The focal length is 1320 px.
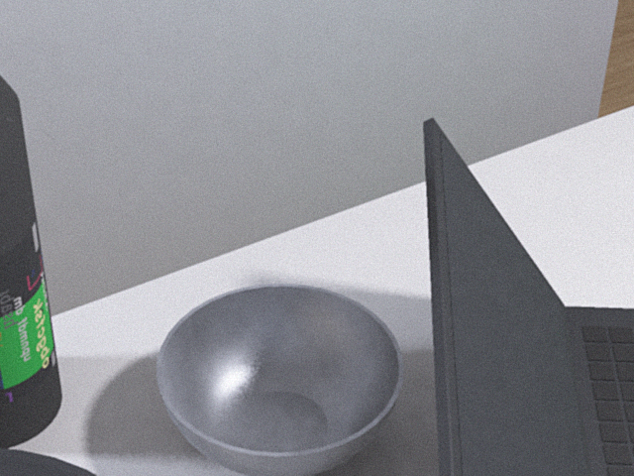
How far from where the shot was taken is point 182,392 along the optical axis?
2.829 ft

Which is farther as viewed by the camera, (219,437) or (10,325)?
(219,437)

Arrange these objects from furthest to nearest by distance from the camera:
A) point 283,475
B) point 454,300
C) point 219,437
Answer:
point 219,437, point 283,475, point 454,300

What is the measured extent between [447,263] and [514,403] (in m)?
0.09

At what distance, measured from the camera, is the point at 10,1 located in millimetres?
1204

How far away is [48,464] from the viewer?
828 millimetres

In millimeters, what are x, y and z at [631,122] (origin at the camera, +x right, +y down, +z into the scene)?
(280, -103, 1173)

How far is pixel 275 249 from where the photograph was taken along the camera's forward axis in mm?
1024

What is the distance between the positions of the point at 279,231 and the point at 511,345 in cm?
78.1

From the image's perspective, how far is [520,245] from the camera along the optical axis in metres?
0.92

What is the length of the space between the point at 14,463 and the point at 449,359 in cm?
30.5

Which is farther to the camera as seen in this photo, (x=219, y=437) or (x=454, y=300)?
(x=219, y=437)

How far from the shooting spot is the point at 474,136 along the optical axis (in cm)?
165.1

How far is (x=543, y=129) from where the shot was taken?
1.72 metres

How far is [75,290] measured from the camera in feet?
4.72

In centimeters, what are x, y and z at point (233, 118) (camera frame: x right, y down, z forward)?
(-9.0, -12.9, 142.3)

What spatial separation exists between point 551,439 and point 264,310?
0.22 m
